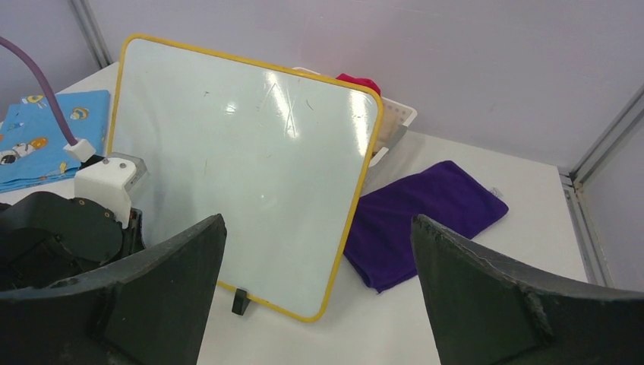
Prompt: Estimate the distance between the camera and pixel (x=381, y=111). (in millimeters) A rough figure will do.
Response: 356 mm, roughly.

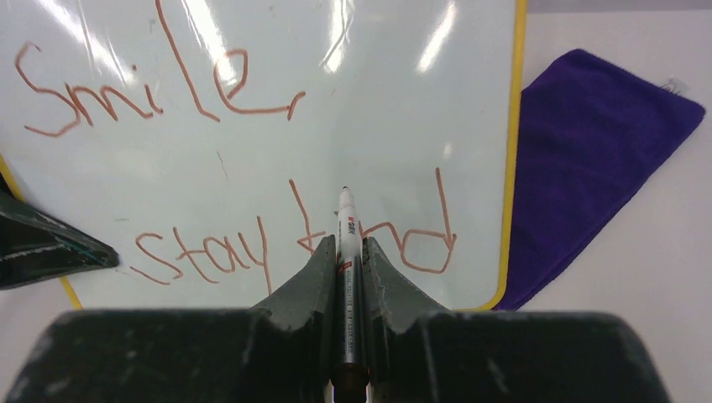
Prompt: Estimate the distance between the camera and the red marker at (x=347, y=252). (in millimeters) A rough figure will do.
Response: 131 mm, roughly.

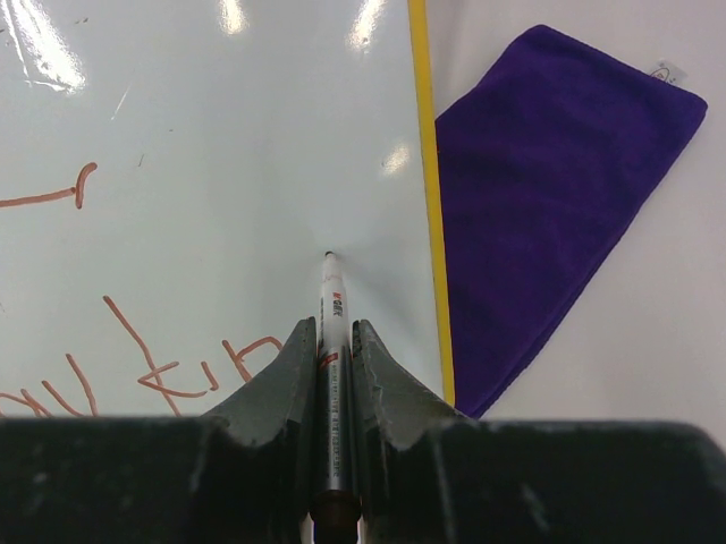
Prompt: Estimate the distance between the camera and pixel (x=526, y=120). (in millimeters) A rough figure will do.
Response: 362 mm, roughly.

